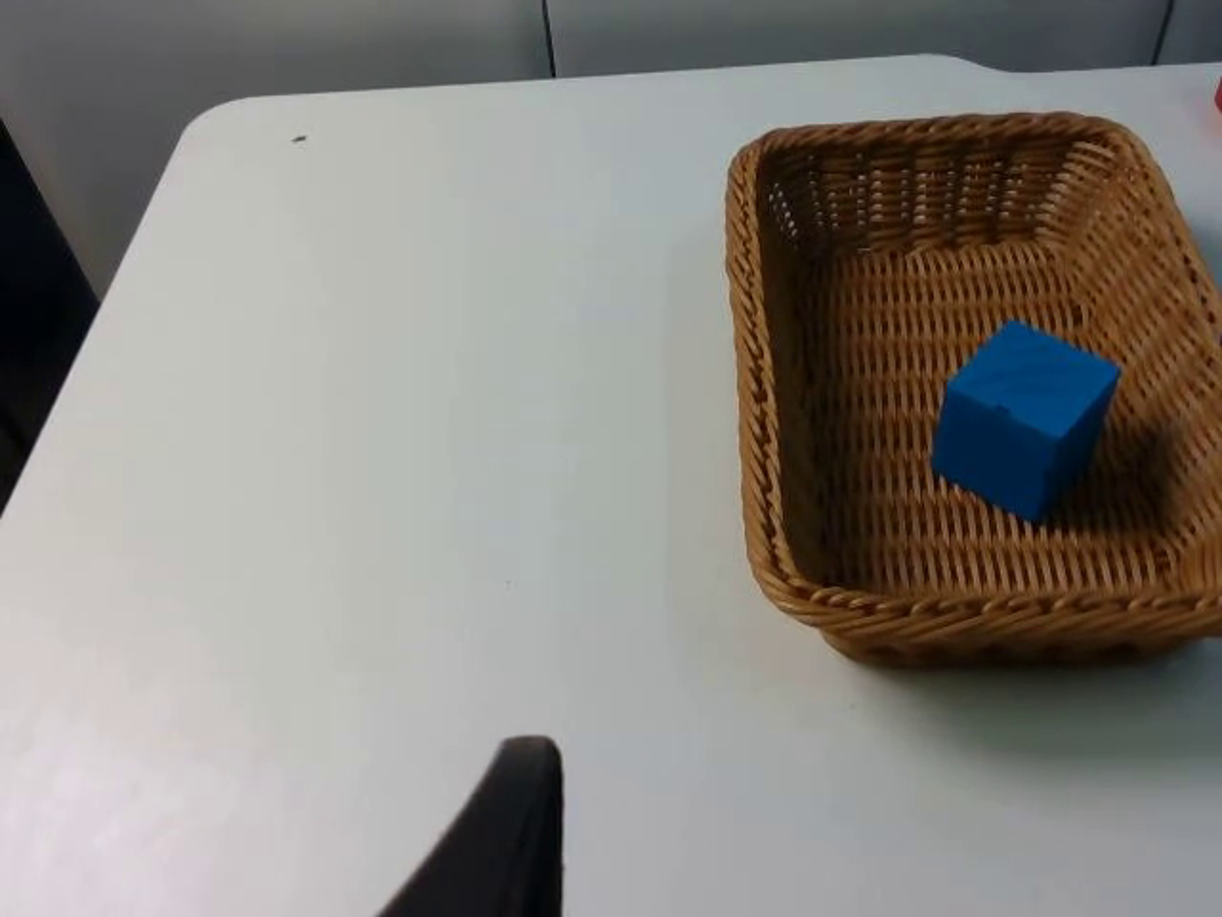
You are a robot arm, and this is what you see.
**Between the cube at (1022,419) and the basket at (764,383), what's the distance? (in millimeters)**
101 millimeters

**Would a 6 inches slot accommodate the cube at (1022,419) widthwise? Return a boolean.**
True

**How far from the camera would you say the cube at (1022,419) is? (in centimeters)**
45.9 centimeters

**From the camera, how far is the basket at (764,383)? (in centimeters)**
48.3 centimeters

